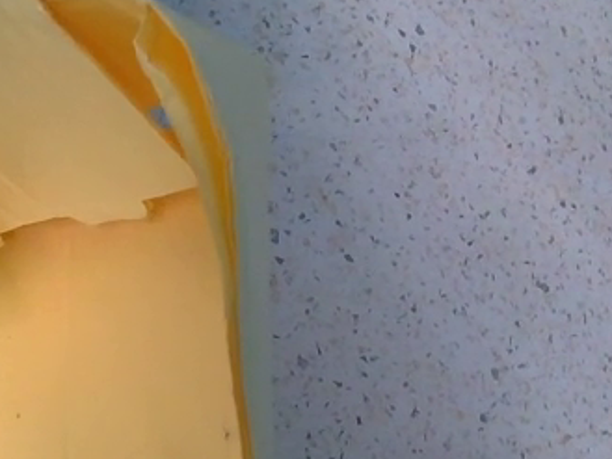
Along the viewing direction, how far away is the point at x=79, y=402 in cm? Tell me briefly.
That's 15.5 centimetres.
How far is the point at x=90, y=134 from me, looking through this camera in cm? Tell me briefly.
About 12.5 centimetres from the camera.
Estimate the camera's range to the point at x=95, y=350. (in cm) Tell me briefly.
Around 15.5 centimetres.
